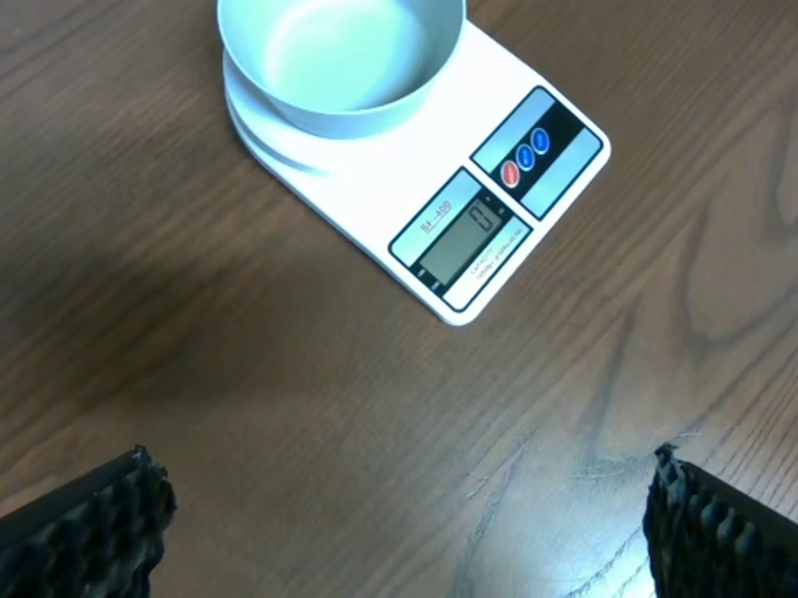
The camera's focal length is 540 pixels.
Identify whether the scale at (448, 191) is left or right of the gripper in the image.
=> right
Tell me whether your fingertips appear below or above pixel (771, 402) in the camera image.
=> below
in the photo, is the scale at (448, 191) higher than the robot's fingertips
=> yes
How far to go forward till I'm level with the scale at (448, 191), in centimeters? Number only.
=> 23.3
